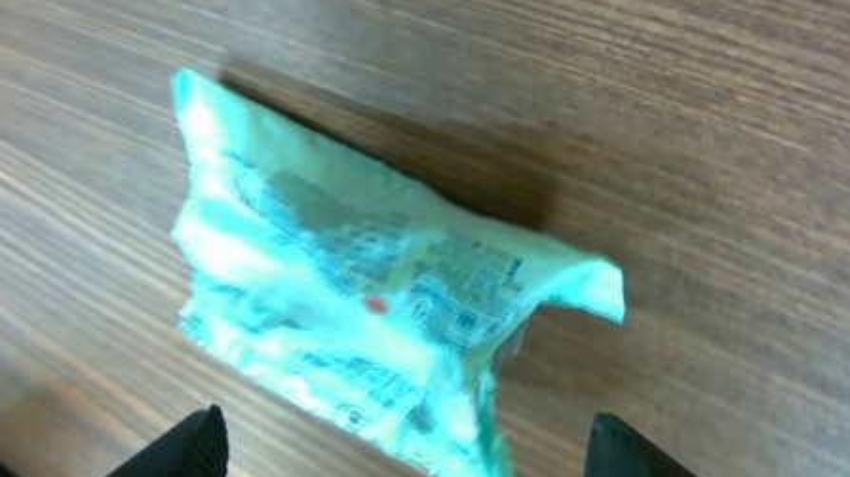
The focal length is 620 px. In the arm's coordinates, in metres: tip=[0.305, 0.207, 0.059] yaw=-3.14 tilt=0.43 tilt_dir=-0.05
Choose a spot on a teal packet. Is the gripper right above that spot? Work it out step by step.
Teal packet: pixel (366, 289)
Spot straight below the gripper: (472, 335)
Offset right in the picture ≈ -0.025 m
Offset up in the picture ≈ 0.002 m
Picture right, in the arm's axes = (cos(yaw), sin(yaw)) = (cos(-3.14), sin(-3.14)) = (-1.000, -0.002)
Picture up, in the arm's axes = (-sin(yaw), cos(yaw)) = (0.002, -1.000)
Move = offset right × picture right + offset up × picture up = -0.025 × (-1.000, -0.002) + 0.002 × (0.002, -1.000) = (0.025, -0.002) m
Target = tip + move = (0.305, 0.207) + (0.025, -0.002) = (0.330, 0.205) m
Distance to move = √(0.025² + (-0.002)²) = 0.025 m
Lined up (within 0.02 m)? 0.025 ≥ 0.02, so no
